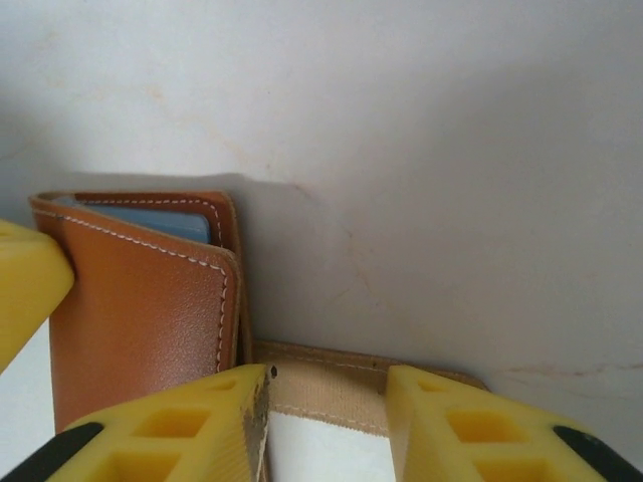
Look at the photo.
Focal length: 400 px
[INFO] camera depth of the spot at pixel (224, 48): 90 millimeters.
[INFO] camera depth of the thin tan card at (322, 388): 101 millimeters.
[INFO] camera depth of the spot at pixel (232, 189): 99 millimeters.
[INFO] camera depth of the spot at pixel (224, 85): 92 millimeters.
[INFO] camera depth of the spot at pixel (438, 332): 88 millimeters.
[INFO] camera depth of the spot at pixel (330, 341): 99 millimeters.
